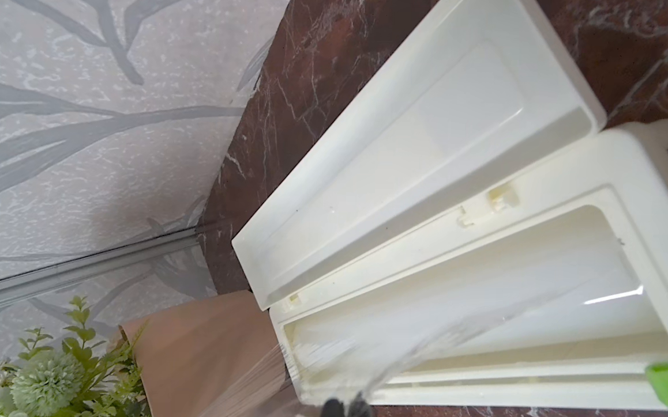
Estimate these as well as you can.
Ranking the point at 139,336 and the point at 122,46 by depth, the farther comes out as the point at 139,336.
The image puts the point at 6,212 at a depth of 20.7 inches.
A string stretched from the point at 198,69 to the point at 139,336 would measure 12.1 inches.
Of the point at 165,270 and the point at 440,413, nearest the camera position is the point at 440,413.
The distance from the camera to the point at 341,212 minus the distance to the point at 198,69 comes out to -7.2 inches.
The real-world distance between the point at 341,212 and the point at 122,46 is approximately 11.2 inches.
